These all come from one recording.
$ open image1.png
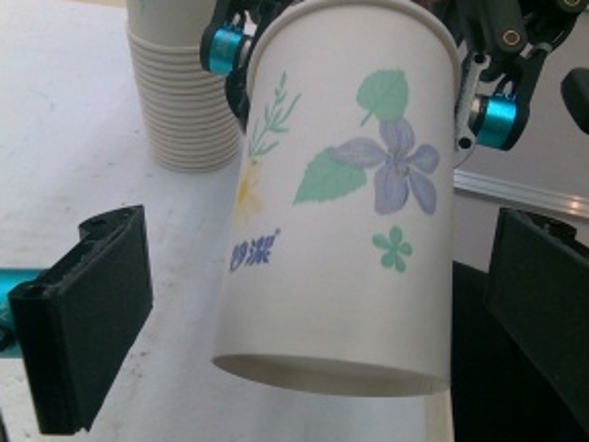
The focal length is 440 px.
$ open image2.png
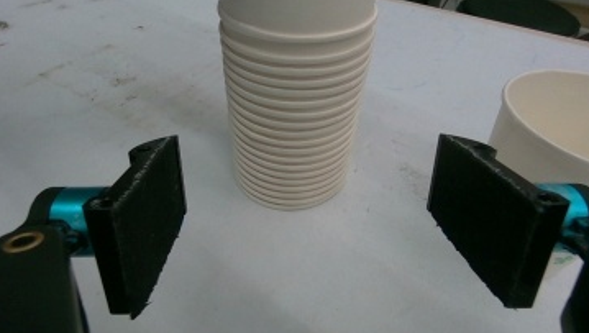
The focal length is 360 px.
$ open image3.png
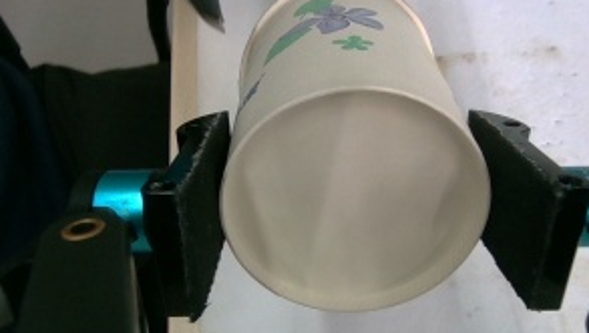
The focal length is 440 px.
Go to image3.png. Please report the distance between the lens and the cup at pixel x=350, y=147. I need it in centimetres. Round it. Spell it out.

Eight centimetres

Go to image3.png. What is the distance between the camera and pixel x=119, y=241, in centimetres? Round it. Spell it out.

Seven centimetres

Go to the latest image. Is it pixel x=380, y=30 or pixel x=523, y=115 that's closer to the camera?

Pixel x=380, y=30

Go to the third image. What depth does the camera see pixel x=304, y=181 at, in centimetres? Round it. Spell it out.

Eight centimetres

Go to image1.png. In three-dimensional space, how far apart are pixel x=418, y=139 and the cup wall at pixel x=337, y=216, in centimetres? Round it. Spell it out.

Three centimetres

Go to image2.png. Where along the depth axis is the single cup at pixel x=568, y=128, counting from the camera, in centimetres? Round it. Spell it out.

Eighteen centimetres

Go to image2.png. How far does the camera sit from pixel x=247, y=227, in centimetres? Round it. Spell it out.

Twenty centimetres

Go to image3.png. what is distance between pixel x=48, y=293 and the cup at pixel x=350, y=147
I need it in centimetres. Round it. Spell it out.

Five centimetres

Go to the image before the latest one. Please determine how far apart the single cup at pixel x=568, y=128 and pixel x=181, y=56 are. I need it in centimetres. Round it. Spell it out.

Thirty centimetres

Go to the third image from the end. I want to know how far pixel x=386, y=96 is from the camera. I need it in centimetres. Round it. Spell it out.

Ten centimetres

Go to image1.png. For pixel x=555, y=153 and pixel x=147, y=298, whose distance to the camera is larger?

Pixel x=555, y=153

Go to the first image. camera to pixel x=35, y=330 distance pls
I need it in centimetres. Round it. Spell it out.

Seven centimetres

